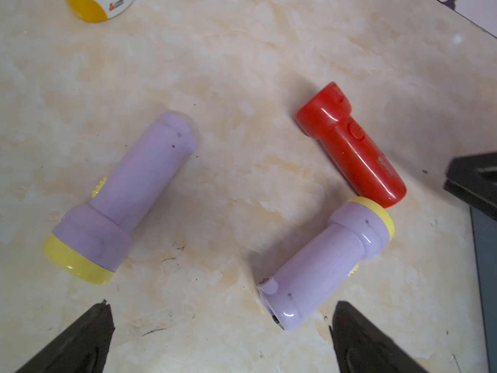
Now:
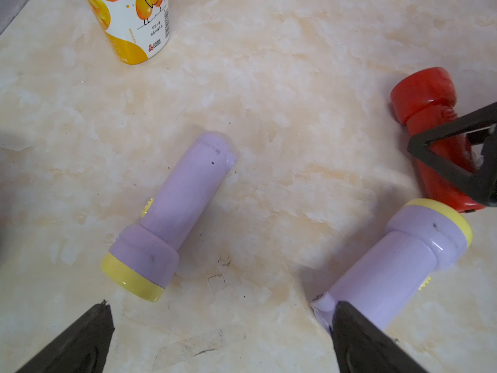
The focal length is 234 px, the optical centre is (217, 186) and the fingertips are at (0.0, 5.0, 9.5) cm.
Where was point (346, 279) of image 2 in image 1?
[290, 265]
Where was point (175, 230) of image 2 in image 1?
[130, 213]
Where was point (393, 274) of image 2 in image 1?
[329, 262]
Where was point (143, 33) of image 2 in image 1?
out of view
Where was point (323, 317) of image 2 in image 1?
[266, 298]
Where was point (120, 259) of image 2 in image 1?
[65, 243]
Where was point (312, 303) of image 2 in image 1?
[259, 286]
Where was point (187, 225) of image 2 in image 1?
[143, 209]
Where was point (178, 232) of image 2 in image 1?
[133, 216]
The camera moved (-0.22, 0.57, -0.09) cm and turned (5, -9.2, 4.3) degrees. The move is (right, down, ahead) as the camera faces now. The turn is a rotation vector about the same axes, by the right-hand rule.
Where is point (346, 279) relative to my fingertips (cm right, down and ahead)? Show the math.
In image 1: (290, 265)
Lens distortion: small
With the camera's turn undone = (290, 265) rotated by (-5, 9.2, -4.3) degrees = (345, 287)
Parallax in y = 287 − 279 = 8 px, too small to triangulate
Depth ≈ 16.6 cm
Right of the camera ≈ 9.1 cm
Down from the camera ≈ 6.2 cm
Offset = (right, down, depth) − fingertips = (9.1, 6.2, 16.6) − (0.0, 5.0, 9.5) = (9.1, 1.2, 7.1) cm
Would closing now pinch that exact spot? no
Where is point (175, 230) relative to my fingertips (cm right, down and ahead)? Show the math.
In image 1: (130, 213)
Lens distortion: small
With the camera's turn undone = (130, 213) rotated by (-5, 9.2, -4.3) degrees = (173, 237)
Parallax in y = 237 − 230 = 7 px, too small to triangulate
Depth ≈ 16.3 cm
Right of the camera ≈ -2.9 cm
Down from the camera ≈ 2.8 cm
Offset = (right, down, depth) − fingertips = (-2.9, 2.8, 16.3) − (0.0, 5.0, 9.5) = (-2.9, -2.2, 6.8) cm
Would closing now pinch that exact spot? no
